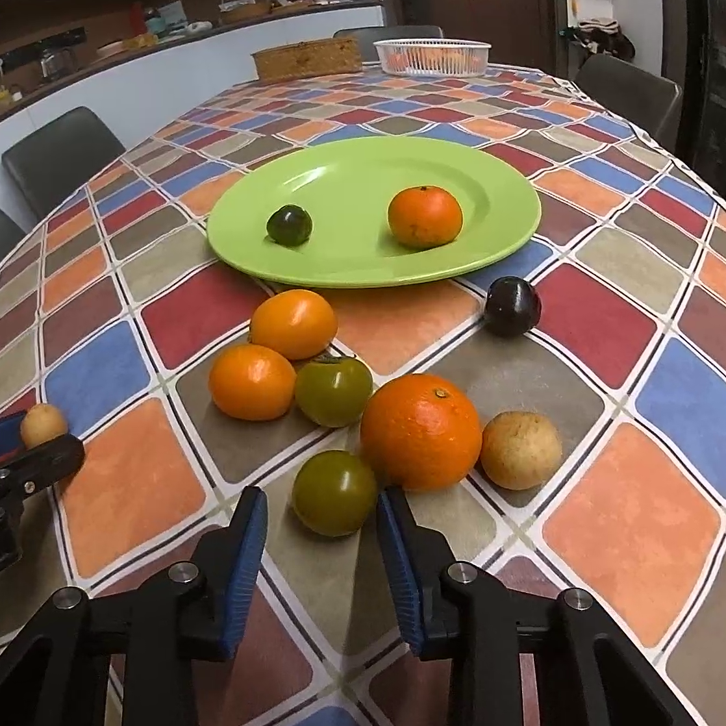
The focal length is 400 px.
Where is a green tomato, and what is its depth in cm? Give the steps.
Pixel: (332, 388)
Endpoints: (331, 427), (336, 356)
Size in the image = √((336 - 331)² + (427 - 356)²) = 71 px
True size ≈ 2.6 cm
Distance from the camera = focal length · true size / size in the image = 400 · 2.6 / 71 = 14.6 cm
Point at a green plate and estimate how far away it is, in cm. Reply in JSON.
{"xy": [346, 183], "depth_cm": 27.6}
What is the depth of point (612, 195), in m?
0.242
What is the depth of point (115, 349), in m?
0.211
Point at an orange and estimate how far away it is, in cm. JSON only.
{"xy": [418, 432], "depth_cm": 11.2}
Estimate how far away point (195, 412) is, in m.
0.172
